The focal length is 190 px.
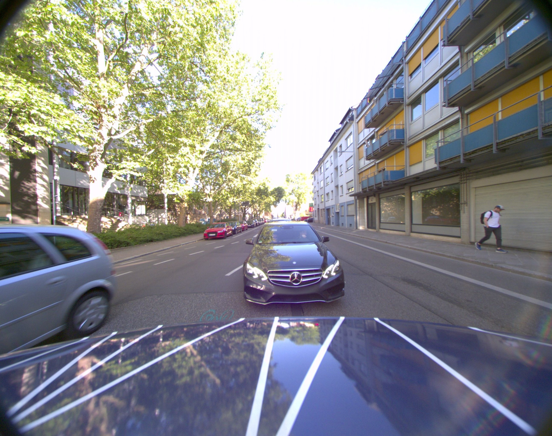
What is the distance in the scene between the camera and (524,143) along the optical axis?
5.72m

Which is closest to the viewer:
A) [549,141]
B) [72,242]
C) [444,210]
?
[72,242]

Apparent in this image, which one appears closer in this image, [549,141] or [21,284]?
[21,284]

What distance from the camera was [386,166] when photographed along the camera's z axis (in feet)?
50.9

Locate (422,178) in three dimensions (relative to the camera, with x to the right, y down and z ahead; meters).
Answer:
(8.10, -2.30, 10.76)

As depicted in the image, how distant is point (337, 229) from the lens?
2347 centimetres

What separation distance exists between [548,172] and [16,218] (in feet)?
85.8

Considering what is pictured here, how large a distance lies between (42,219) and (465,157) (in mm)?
24829

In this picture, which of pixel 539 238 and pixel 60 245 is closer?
pixel 60 245

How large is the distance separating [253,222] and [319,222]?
15933mm

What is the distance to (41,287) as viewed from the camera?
224cm

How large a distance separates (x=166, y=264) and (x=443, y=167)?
12533mm

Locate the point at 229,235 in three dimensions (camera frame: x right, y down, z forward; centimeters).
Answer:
(-437, 143, 1777)

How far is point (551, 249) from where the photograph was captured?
625cm

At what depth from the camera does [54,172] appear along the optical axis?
15.4 metres

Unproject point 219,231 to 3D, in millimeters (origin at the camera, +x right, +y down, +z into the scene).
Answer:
(-4775, 910, 15992)

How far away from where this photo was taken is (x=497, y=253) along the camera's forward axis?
7.15m

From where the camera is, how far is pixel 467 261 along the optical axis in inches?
266

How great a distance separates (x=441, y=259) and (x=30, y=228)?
77.6ft

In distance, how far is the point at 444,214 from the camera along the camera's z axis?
658 inches

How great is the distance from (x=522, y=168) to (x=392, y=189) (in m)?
7.74

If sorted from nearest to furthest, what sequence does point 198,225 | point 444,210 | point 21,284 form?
point 21,284 → point 444,210 → point 198,225

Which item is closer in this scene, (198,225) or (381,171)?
(381,171)
